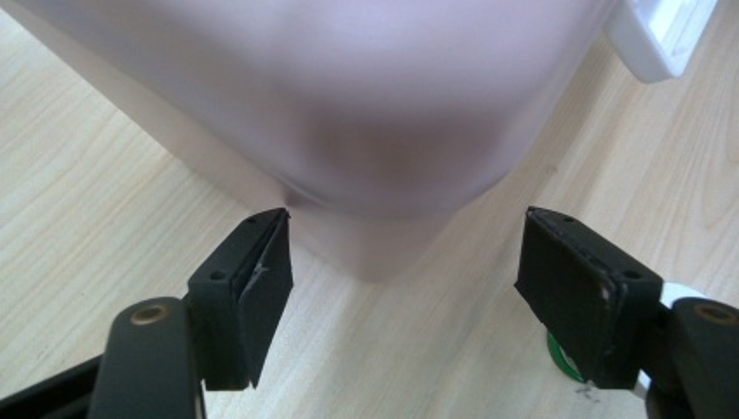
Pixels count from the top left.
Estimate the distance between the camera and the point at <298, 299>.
180mm

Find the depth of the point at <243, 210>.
193mm

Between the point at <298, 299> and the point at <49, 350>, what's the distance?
114mm

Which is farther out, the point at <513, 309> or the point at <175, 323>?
The point at <513, 309>

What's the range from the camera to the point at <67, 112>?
208mm

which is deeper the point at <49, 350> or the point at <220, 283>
The point at <49, 350>

